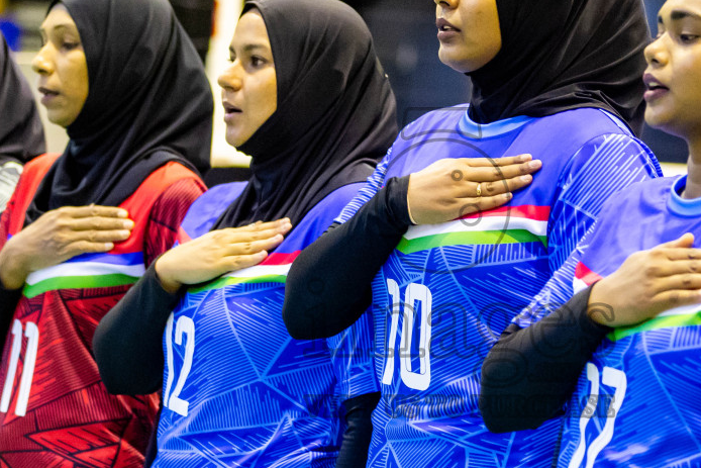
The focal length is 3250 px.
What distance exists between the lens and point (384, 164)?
5151mm

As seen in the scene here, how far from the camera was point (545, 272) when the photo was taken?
15.2ft

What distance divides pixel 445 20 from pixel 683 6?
668mm

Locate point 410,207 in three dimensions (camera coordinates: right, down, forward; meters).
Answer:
(0.09, -0.04, 4.62)

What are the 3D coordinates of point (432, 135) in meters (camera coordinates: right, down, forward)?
(0.13, -0.15, 5.00)

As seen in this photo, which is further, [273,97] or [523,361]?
[273,97]

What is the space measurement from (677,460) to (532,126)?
830 millimetres

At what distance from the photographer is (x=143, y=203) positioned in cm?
598

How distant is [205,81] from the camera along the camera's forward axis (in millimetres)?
6422

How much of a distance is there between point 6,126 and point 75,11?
2.44ft

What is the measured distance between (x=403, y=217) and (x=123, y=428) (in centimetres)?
141

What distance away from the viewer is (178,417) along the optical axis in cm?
541

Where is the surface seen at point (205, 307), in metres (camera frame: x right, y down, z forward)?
(-0.24, 0.12, 5.39)

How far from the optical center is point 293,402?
208 inches

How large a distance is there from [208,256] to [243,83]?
374 mm

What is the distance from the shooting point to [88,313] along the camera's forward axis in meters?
5.92

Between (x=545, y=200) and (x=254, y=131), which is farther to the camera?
(x=254, y=131)

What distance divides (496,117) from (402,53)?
13591 millimetres

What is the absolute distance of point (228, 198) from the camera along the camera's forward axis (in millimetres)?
5867

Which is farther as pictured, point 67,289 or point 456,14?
point 67,289

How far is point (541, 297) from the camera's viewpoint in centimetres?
443
